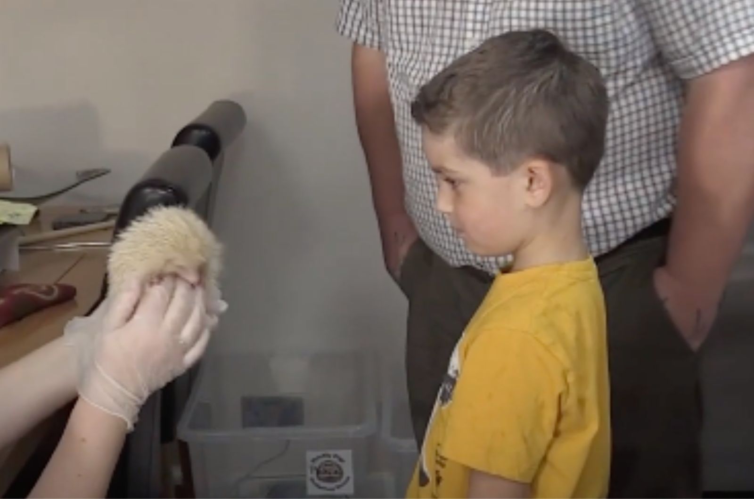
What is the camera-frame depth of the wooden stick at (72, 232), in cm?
157.6
